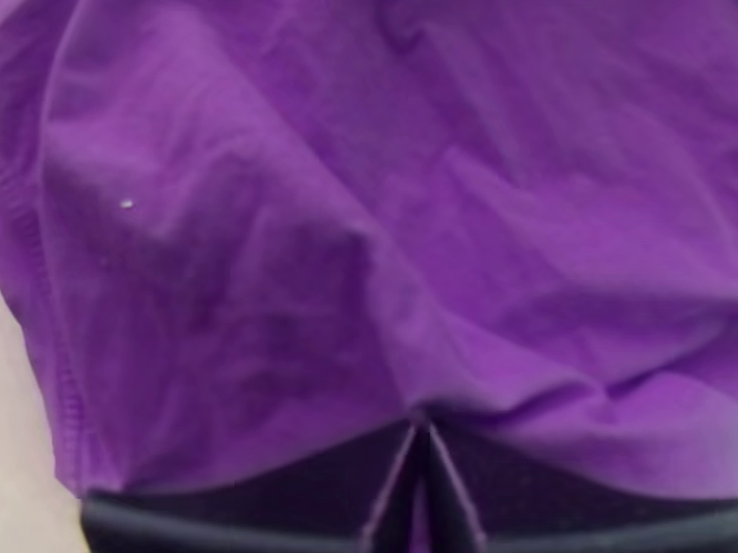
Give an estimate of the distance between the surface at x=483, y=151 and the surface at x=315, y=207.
That's roughly 0.058 meters.

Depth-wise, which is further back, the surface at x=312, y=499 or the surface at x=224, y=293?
The surface at x=224, y=293 is more distant.

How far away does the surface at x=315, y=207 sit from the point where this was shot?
The depth is 0.117 meters.

